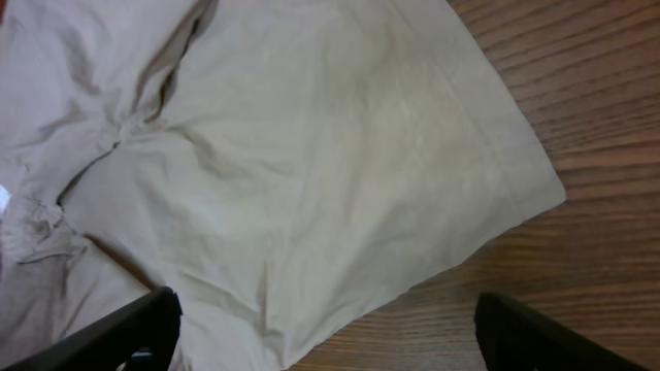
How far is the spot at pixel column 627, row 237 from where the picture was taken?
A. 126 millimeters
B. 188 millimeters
B
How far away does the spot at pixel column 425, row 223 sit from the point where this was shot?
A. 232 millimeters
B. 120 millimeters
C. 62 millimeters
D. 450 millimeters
A
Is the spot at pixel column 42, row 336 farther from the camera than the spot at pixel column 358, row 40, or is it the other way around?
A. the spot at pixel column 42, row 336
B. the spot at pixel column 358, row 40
A
